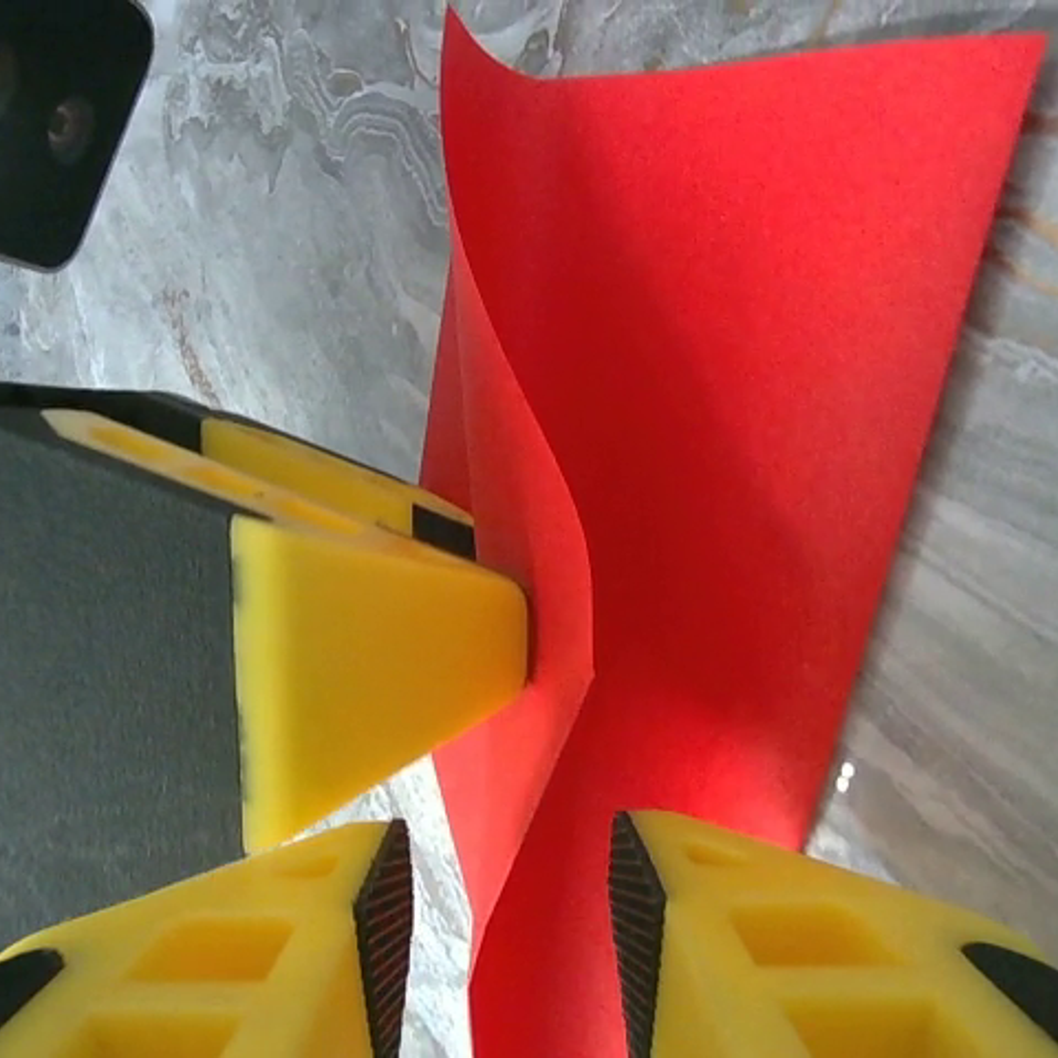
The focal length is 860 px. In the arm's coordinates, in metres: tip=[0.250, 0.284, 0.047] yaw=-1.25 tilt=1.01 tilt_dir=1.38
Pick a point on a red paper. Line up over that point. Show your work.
Red paper: pixel (715, 265)
Spot straight below the gripper: (705, 796)
Gap right in the image ≈ 0.004 m
Gap up in the image ≈ 0.067 m
Image right, in the arm's axes = (cos(yaw), sin(yaw)) = (cos(-1.25), sin(-1.25)) = (0.315, -0.949)
Image up, in the arm's axes = (-sin(yaw), cos(yaw)) = (0.949, 0.315)
Move = gap right * image right + gap up * image up = 0.004 * (0.315, -0.949) + 0.067 * (0.949, 0.315) = (0.065, 0.017) m
Goal = tip + move = (0.250, 0.284) + (0.065, 0.017) = (0.315, 0.301) m
Length of the move = sqrt(0.065^2 + 0.017^2) = 0.067 m
Already lined up (within 0.02 m)? 0.067 >= 0.02, so no
